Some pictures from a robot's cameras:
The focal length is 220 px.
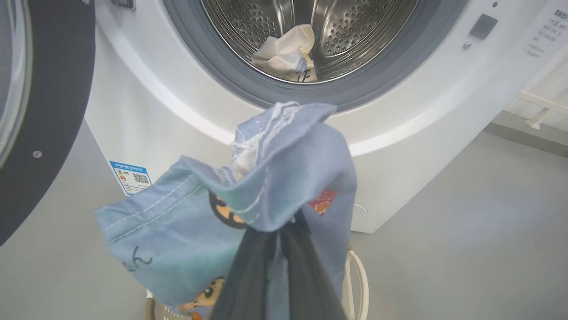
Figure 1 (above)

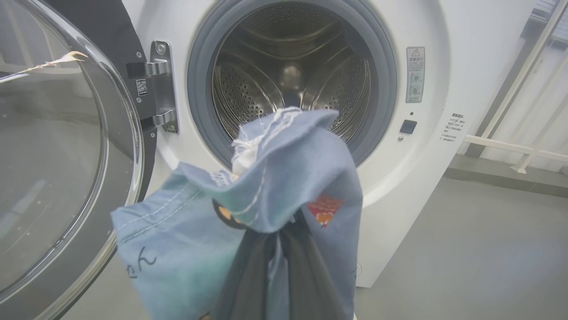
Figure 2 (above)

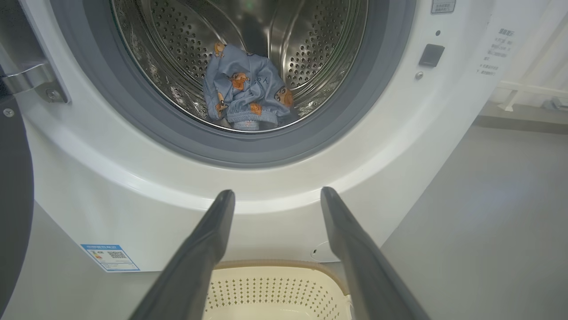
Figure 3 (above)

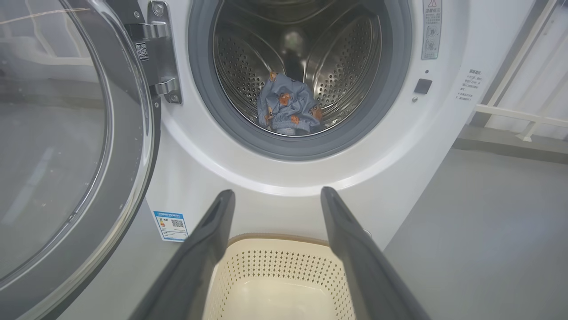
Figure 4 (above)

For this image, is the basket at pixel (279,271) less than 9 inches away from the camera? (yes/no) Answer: no
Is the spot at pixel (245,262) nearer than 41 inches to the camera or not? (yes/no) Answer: yes
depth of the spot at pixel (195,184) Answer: 16.6 inches
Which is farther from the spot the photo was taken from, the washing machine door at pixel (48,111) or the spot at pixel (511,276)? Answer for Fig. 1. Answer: the spot at pixel (511,276)
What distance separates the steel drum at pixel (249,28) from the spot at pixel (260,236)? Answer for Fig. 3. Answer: 17.8 inches
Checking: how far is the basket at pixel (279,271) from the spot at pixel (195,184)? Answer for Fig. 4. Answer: 10.7 inches
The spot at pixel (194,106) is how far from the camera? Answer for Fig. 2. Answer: 13.5 inches
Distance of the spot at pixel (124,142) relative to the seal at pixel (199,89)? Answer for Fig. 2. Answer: 5.7 inches
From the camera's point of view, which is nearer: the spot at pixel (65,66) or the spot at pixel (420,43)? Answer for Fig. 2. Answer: the spot at pixel (65,66)
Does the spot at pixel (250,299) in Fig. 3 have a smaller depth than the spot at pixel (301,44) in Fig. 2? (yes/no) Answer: yes
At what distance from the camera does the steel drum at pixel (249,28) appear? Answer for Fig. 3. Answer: 19.4 inches
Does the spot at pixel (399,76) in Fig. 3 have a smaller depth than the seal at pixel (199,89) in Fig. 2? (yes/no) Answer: yes
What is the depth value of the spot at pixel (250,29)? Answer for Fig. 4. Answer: 22.3 inches
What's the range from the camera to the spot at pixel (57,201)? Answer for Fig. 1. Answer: 16.5 inches
